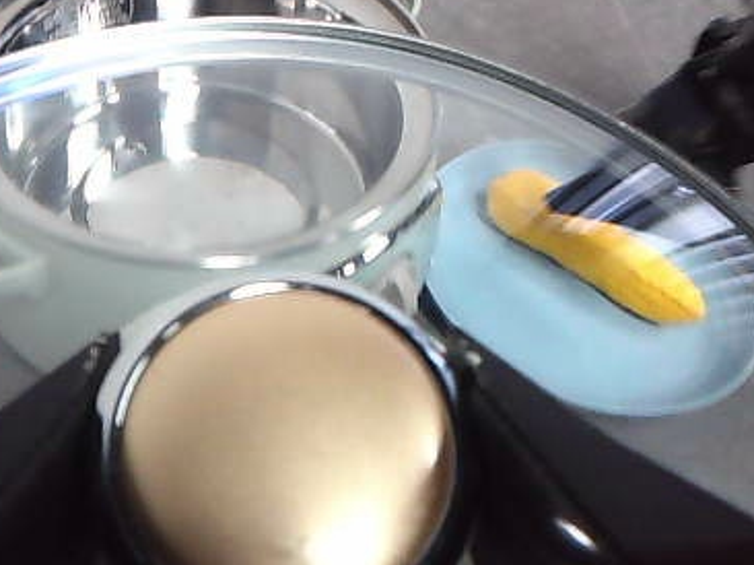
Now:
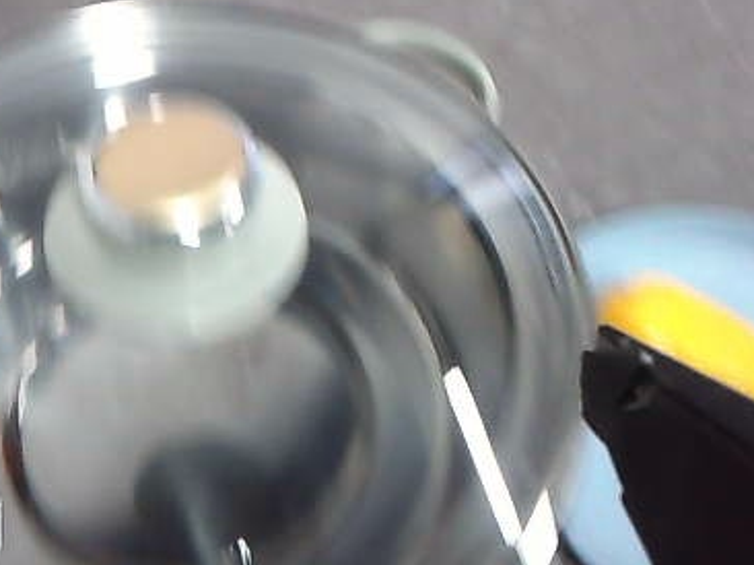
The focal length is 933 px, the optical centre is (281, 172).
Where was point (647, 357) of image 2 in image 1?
on the gripper
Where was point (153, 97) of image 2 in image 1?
out of view
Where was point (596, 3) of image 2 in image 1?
[536, 0]
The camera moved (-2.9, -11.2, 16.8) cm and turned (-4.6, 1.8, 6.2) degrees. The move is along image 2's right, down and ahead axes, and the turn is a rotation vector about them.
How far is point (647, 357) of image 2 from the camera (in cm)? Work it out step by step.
Match in image 1: it moves with the camera, so can't triangulate
Estimated depth: about 11.7 cm
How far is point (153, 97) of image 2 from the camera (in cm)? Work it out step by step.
Match in image 1: out of view, so can't triangulate
Estimated depth: about 35.1 cm
